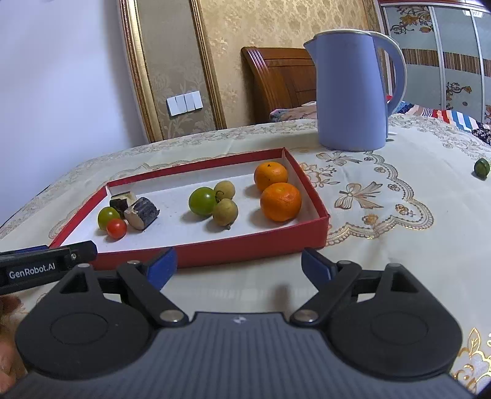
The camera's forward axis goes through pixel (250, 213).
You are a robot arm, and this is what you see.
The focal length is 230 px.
Q1. If the camera's axes are x right, y down, z forward, what are the coordinates of the tall blue kettle relative to the camera, in m?
A1. (0.204, -0.152, 0.352)

